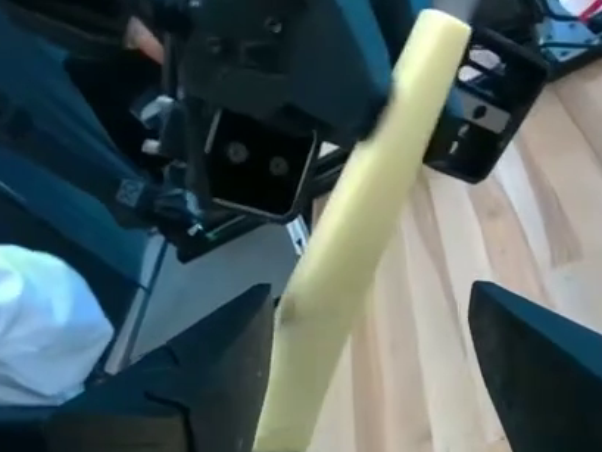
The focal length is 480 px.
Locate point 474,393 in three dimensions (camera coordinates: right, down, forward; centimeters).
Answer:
(15.1, 14.6, 40.6)

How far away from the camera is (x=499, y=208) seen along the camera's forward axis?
522 millimetres

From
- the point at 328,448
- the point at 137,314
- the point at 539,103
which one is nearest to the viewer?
the point at 328,448

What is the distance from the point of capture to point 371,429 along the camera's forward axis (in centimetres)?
44.6

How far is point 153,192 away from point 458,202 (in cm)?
46.9

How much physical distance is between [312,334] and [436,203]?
507mm

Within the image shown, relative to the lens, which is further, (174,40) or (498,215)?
(498,215)

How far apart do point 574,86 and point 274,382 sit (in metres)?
0.612

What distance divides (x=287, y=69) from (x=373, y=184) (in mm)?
50

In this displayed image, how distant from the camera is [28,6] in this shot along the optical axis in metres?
0.140

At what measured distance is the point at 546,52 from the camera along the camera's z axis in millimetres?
595

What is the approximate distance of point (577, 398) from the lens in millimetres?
66

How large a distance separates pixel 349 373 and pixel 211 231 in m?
0.422

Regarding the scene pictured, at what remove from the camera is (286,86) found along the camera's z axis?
13.2 centimetres

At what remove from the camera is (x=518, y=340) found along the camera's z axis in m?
0.082

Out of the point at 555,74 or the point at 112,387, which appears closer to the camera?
the point at 112,387

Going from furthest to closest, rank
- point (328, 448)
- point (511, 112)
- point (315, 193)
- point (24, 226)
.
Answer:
point (24, 226)
point (315, 193)
point (328, 448)
point (511, 112)

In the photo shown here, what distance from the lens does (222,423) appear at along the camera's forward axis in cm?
7.3

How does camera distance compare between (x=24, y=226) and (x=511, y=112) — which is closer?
(x=511, y=112)

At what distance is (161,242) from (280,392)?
3.124 meters

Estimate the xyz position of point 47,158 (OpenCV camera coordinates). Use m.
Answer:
(-0.352, -0.095, 0.696)

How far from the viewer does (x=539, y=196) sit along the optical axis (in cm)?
49.8

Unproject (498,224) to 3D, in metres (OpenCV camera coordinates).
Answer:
(0.216, -0.002, 0.510)
